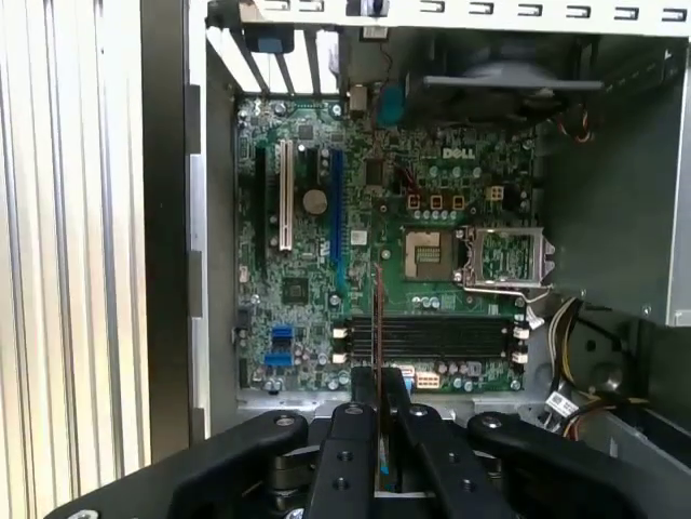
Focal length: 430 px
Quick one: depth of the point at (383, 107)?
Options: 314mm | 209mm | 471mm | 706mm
314mm
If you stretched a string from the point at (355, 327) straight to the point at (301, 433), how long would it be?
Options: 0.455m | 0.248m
0.248m
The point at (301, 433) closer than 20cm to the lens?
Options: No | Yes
Yes
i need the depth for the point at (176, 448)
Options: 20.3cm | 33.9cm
20.3cm
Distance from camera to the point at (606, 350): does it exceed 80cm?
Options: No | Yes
No
